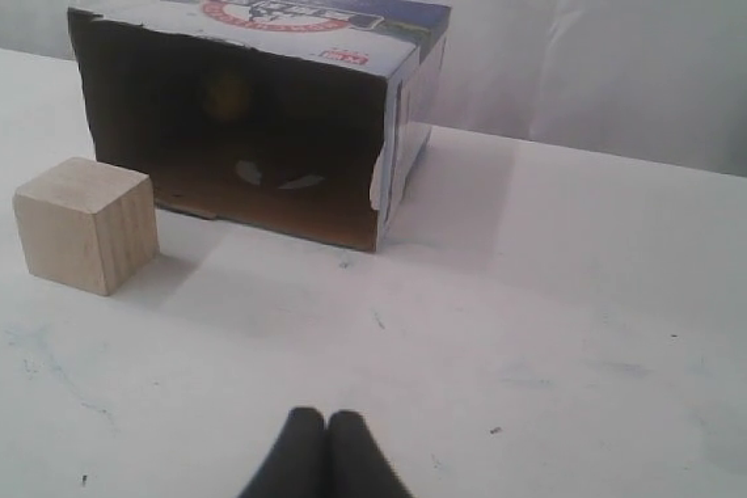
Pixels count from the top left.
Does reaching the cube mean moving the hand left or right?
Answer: Going by the photo, left.
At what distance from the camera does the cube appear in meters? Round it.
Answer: That's 0.38 m.
